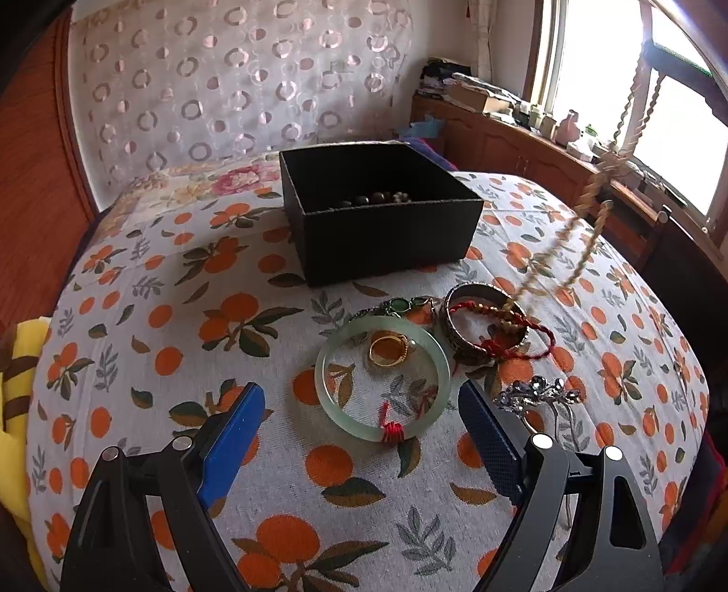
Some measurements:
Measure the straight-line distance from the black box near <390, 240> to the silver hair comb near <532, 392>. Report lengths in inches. They're about 4.9 inches apart.
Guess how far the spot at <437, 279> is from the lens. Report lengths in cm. 20.1 centimeters, roughly.
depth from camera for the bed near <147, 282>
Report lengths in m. I'd say 0.182 meters.
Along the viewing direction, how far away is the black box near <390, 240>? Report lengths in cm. The camera is 17.7 centimeters from the black box near <390, 240>.
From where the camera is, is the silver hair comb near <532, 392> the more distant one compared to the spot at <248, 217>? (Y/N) N
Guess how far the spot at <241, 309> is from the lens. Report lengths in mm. Roughly 169 millimeters.
